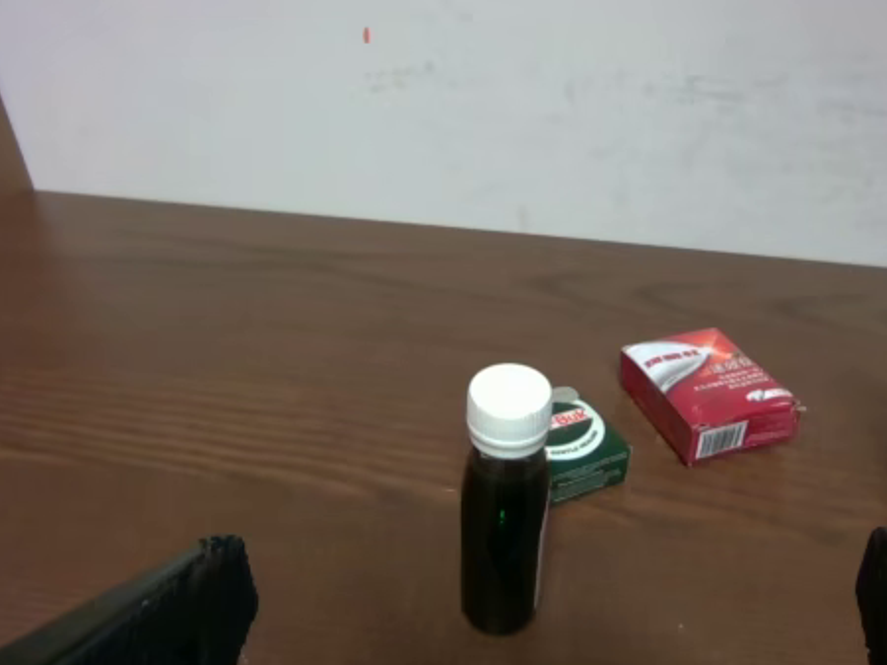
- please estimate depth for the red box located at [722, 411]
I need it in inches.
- 13.7 in or so.
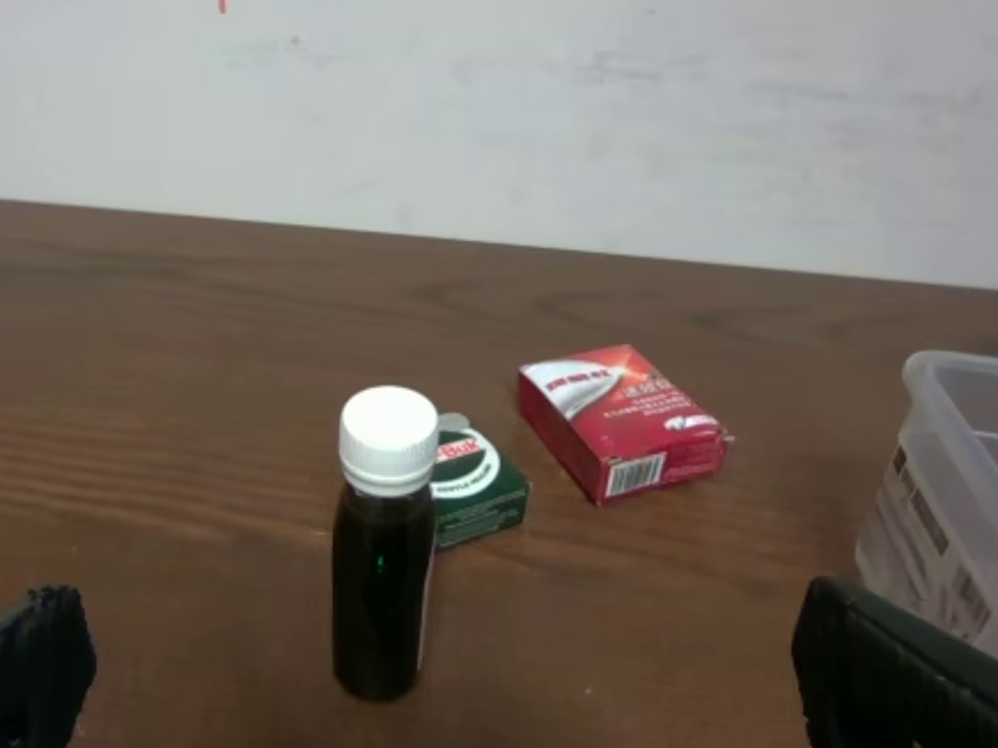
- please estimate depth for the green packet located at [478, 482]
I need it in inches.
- 12.8 in or so.
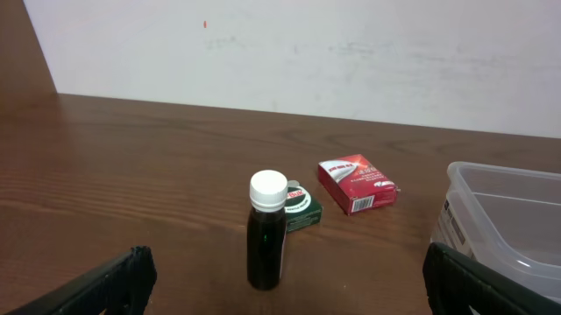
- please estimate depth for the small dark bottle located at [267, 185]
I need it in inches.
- 8.4 in or so.
